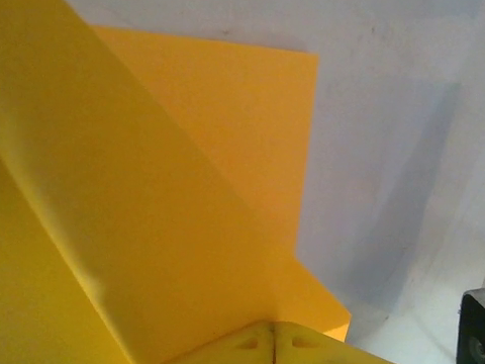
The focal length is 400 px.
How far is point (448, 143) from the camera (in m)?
0.228
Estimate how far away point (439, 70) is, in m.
0.184
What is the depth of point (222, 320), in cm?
8.2
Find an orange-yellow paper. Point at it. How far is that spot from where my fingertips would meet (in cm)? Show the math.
Where the fingertips would meet: pixel (274, 342), depth ≈ 9.4 cm
Orange-yellow paper: pixel (172, 255), depth ≈ 7.2 cm
Ahead = object depth - fingertip depth = 7.2 - 9.4 = -2.2 cm
Right of the fingertips ≈ -1.9 cm
Down from the fingertips ≈ -2.4 cm
Straight-line distance = sqrt(ahead^2 + right^2 + down^2) = sqrt((-2.2)^2 + (-1.9)^2 + (-2.4)^2) = 3.8 cm
